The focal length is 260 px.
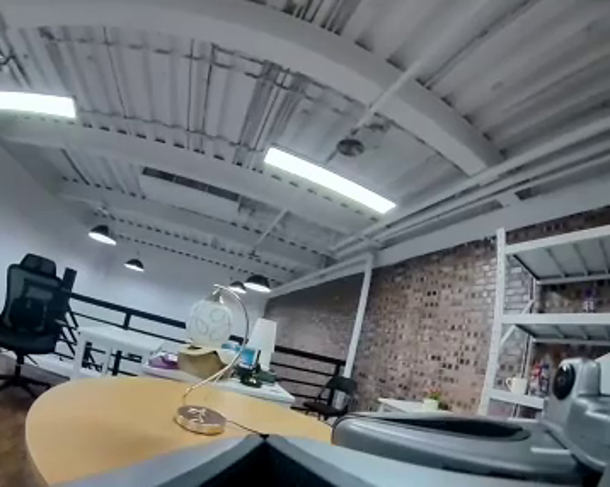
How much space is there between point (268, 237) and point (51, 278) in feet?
11.814

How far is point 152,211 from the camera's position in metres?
4.364

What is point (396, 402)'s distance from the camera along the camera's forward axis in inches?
73.47

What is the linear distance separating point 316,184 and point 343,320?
211.0cm

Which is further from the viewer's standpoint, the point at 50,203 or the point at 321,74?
the point at 50,203

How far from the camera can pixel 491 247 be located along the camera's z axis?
2244mm

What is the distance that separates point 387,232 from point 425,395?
1969mm

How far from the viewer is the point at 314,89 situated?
208.1 centimetres

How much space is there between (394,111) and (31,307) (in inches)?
128.59

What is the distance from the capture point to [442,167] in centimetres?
253.1

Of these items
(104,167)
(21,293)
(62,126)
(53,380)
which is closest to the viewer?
(21,293)

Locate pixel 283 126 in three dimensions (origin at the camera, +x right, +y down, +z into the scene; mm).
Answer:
(-184, -1156, 2535)

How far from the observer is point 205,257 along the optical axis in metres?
5.059

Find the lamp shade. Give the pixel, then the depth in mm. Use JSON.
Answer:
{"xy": [213, 322], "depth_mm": 608}

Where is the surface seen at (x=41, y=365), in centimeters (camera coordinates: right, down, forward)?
(-290.5, 119.0, 172.5)

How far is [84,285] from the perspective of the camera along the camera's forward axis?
4.119 metres

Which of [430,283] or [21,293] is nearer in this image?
[21,293]

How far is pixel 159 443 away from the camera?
39.3 cm
